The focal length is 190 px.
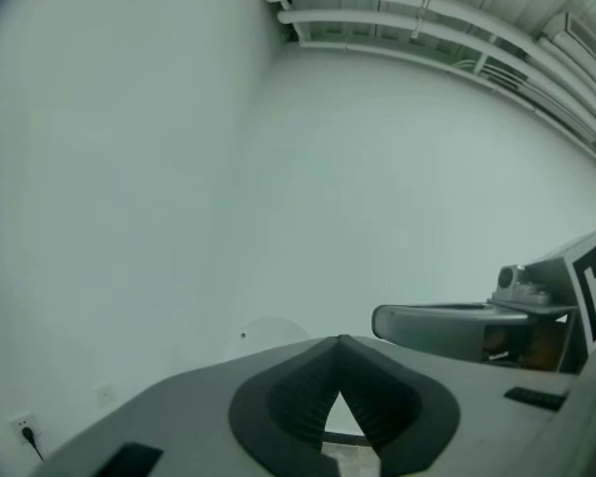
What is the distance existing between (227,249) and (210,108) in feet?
2.116

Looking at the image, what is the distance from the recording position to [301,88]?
98.6cm

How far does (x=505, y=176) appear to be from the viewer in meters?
0.614

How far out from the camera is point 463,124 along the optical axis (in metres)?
0.713

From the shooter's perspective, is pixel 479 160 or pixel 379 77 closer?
pixel 479 160

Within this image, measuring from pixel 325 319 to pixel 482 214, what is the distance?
2.911ft

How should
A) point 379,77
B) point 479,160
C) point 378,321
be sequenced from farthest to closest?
point 379,77 → point 479,160 → point 378,321

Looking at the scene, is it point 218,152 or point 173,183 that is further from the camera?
point 218,152

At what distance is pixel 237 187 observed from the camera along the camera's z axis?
0.957 meters

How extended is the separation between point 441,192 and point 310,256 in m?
0.670

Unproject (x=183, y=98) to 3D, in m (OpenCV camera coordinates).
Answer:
(-0.448, -0.522, 0.595)

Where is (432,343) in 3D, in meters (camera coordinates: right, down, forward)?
(0.078, 0.063, 0.085)

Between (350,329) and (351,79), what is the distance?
1359mm

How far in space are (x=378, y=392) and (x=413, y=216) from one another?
822 millimetres

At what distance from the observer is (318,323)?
2.489 ft

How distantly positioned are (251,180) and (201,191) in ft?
0.812

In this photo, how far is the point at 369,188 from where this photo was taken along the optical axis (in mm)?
792

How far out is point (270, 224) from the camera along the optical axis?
883mm

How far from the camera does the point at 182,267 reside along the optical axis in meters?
0.776

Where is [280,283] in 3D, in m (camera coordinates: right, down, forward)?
(-0.080, 0.196, 0.829)

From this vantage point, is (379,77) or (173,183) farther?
(379,77)

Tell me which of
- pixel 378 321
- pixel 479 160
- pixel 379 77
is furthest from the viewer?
pixel 379 77

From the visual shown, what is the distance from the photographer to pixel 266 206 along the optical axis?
901mm
